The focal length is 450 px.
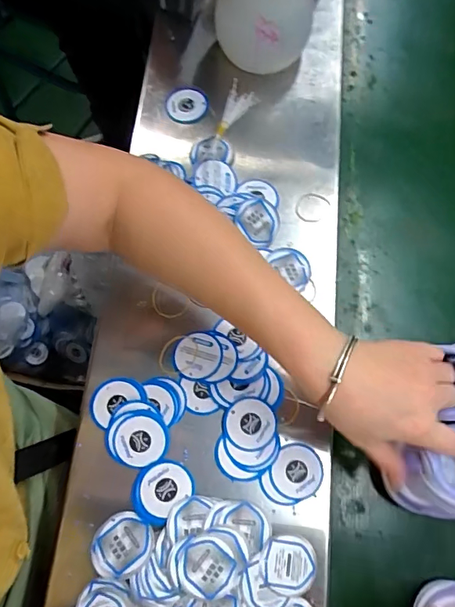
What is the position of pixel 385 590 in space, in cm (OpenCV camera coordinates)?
(14.3, 25.9, 39.6)

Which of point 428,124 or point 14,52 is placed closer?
point 428,124

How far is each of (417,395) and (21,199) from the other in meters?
0.290

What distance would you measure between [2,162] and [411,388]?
0.990 ft

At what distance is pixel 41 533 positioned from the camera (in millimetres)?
509

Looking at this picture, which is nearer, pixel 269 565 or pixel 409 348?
pixel 409 348

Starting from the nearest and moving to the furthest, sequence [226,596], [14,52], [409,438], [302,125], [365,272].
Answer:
1. [409,438]
2. [226,596]
3. [365,272]
4. [302,125]
5. [14,52]

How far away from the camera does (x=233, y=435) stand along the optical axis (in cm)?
40.9

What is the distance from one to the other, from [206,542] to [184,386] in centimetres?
13.5

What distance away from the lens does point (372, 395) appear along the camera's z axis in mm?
308

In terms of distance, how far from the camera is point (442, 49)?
0.581m

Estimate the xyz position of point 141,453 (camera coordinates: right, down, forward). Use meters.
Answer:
(-0.077, 0.134, 0.402)

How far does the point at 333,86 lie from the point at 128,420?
17.00 inches

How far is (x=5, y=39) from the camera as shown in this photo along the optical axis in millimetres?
1105

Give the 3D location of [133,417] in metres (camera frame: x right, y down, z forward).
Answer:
(-0.085, 0.103, 0.408)

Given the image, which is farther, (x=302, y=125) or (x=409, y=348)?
(x=302, y=125)

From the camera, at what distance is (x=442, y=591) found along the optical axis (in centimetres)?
36.7

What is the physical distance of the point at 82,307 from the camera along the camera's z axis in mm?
812

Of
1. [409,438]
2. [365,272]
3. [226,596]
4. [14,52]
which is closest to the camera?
[409,438]

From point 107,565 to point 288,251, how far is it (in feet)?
1.081

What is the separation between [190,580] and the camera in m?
0.362

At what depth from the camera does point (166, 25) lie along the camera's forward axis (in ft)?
1.910

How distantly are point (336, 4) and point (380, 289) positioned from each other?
344 mm
